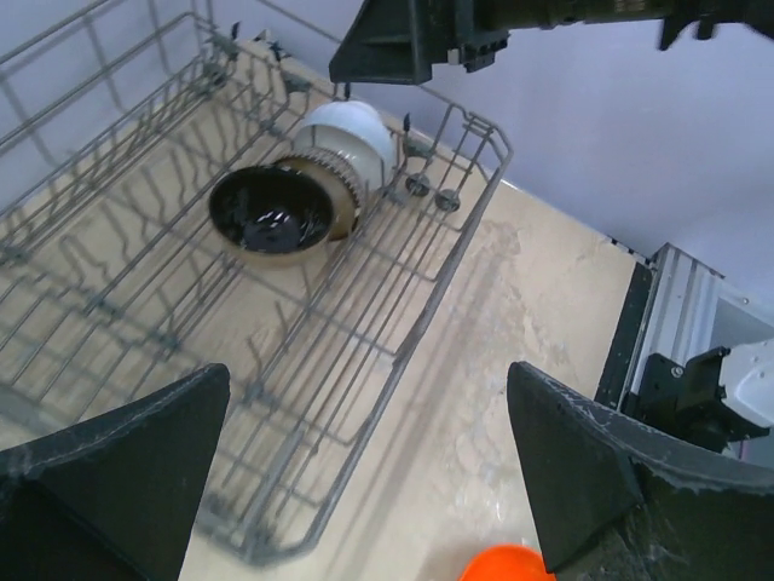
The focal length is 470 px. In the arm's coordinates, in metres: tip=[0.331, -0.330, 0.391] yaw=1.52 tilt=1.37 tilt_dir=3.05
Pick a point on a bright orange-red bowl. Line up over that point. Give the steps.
Bright orange-red bowl: pixel (503, 562)
Where the gripper would land: (313, 508)
Offset right in the picture ≈ 0.181 m
Offset up in the picture ≈ -0.048 m
Picture right, in the arm's axes = (cos(yaw), sin(yaw)) = (cos(1.52), sin(1.52)) = (0.051, 0.999)
Picture up, in the arm's axes = (-sin(yaw), cos(yaw)) = (-0.999, 0.051)
Move = offset right × picture right + offset up × picture up = 0.181 × (0.051, 0.999) + (-0.048) × (-0.999, 0.051) = (0.057, 0.178) m
New position = tip + move = (0.331, -0.330) + (0.057, 0.178) = (0.388, -0.152) m
Length of the move = √(0.057² + 0.178²) = 0.187 m
Lined up before moving (within 0.02 m)? 0.187 ≥ 0.02, so no
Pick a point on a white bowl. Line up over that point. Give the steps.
White bowl: pixel (347, 127)
Where the gripper would land: (313, 508)
Offset right in the picture ≈ 0.002 m
Offset up in the picture ≈ 0.356 m
Picture right, in the arm's axes = (cos(yaw), sin(yaw)) = (cos(1.52), sin(1.52)) = (0.051, 0.999)
Picture up, in the arm's axes = (-sin(yaw), cos(yaw)) = (-0.999, 0.051)
Move = offset right × picture right + offset up × picture up = 0.002 × (0.051, 0.999) + 0.356 × (-0.999, 0.051) = (-0.356, 0.020) m
New position = tip + move = (0.331, -0.330) + (-0.356, 0.020) = (-0.025, -0.310) m
Length of the move = √((-0.356)² + 0.020²) = 0.357 m
Lined up before moving (within 0.02 m)? 0.357 ≥ 0.02, so no
